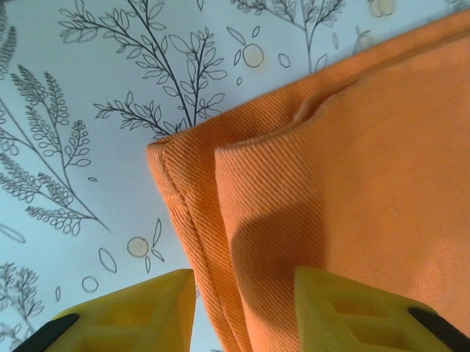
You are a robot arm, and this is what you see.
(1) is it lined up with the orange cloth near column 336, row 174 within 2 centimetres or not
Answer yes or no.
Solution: No.
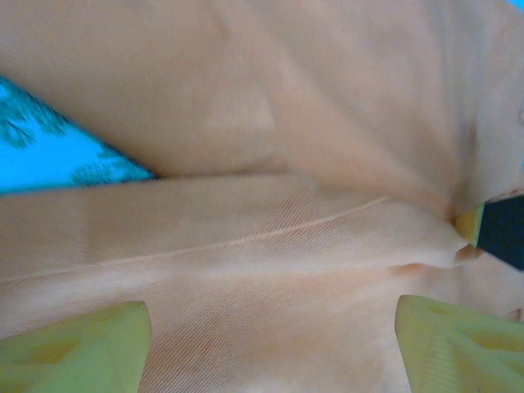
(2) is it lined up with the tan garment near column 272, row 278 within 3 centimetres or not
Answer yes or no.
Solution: No.
